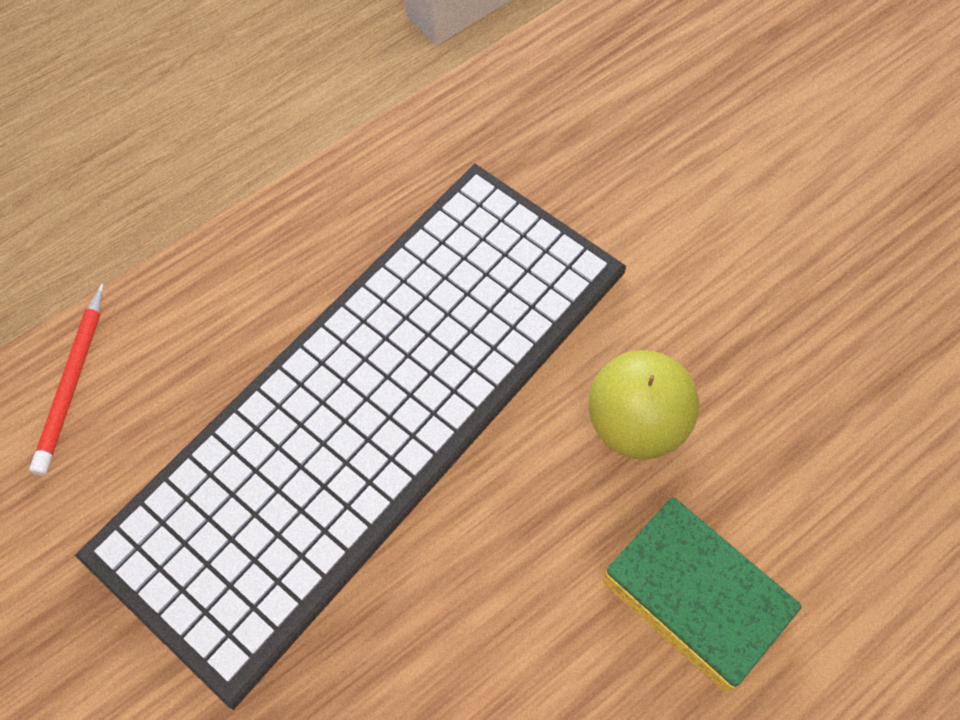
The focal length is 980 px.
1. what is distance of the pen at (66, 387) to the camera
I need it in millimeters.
615
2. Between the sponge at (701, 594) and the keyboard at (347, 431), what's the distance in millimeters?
225
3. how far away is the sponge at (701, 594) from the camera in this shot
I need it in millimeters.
531
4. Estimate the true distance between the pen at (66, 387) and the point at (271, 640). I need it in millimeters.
213
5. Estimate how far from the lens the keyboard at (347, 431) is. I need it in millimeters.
590
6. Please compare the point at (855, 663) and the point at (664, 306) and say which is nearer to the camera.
point at (855, 663)
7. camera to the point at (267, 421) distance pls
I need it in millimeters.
594
